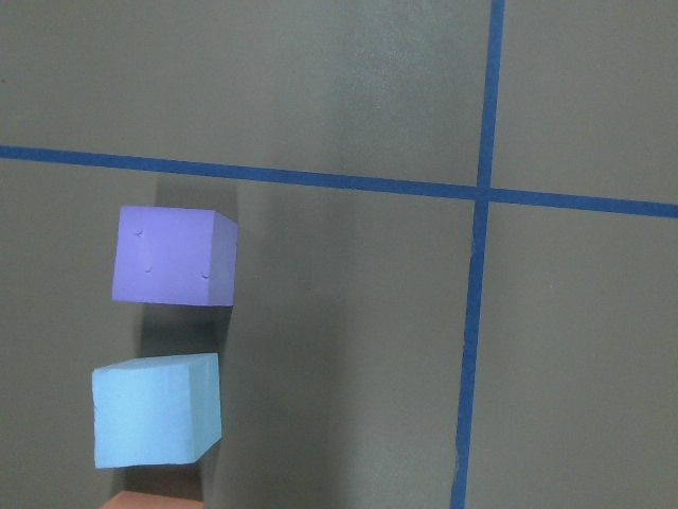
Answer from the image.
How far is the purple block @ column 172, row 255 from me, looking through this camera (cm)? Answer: About 31 centimetres.
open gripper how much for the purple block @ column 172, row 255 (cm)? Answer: About 8 centimetres.
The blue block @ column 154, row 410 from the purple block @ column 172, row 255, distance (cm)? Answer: About 9 centimetres.
